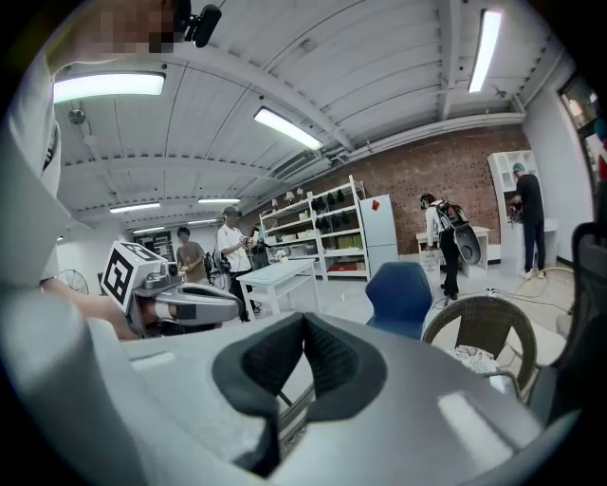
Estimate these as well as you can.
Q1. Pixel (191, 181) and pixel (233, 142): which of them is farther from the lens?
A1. pixel (191, 181)

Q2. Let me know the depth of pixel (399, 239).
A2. 2.61 metres

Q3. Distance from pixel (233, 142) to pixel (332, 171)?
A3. 2.25 metres

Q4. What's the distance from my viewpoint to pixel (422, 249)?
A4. 1.92 metres

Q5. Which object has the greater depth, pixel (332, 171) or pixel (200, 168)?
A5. pixel (332, 171)

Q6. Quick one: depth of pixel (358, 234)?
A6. 2.74 metres

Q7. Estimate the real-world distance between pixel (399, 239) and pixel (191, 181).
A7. 4.82 metres

